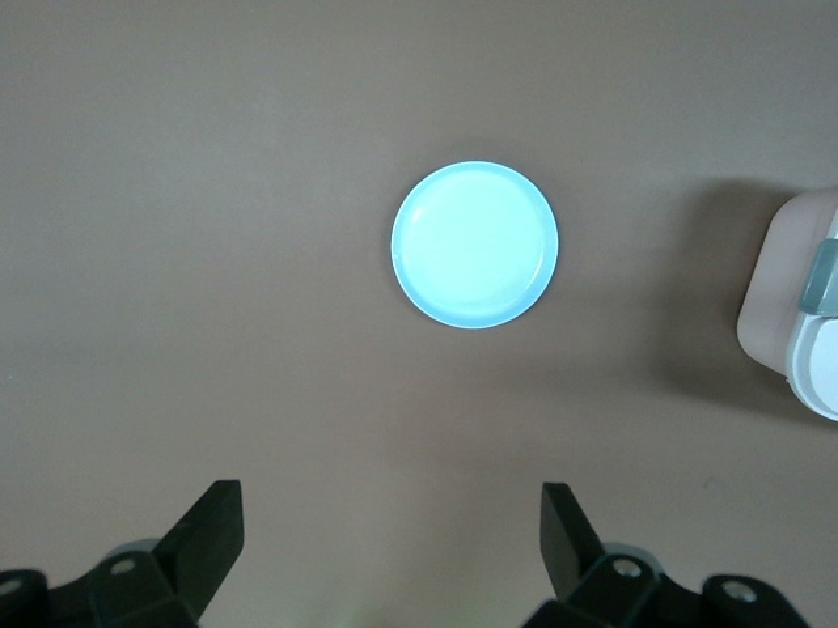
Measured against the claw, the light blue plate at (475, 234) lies right.
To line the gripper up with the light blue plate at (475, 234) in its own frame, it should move 6.9 centimeters right and 12.2 centimeters up.
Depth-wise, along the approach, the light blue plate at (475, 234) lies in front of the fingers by 42.4 centimeters.
